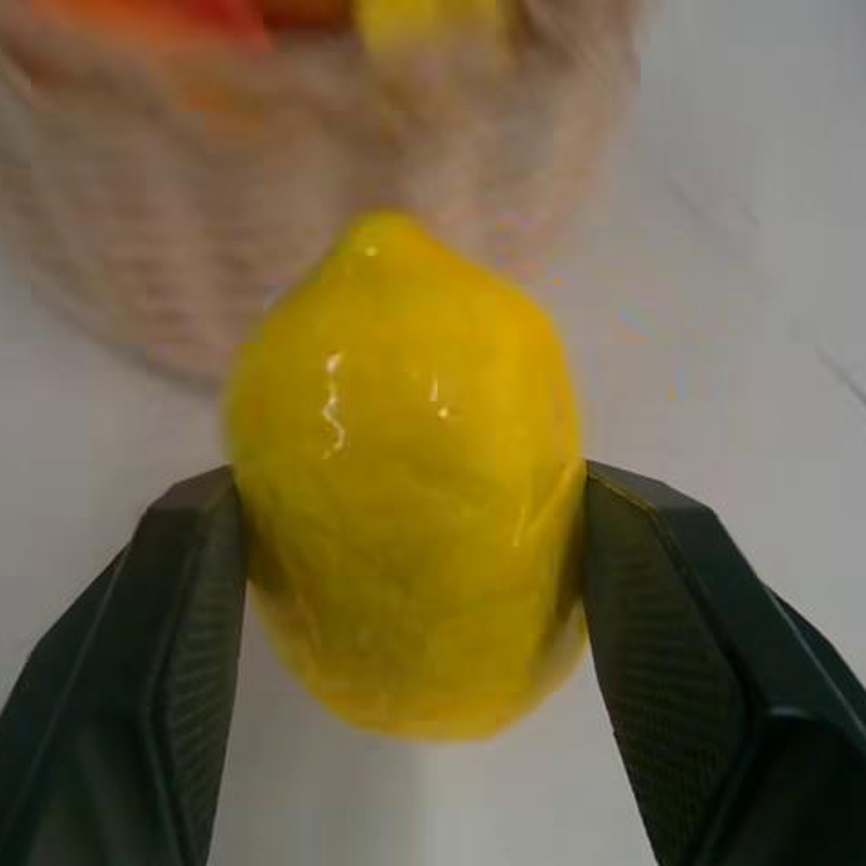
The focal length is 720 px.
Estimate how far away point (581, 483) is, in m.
0.09
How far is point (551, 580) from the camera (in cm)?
8.6
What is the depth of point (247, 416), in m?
0.09
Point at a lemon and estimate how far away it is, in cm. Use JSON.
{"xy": [407, 474], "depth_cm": 7.8}
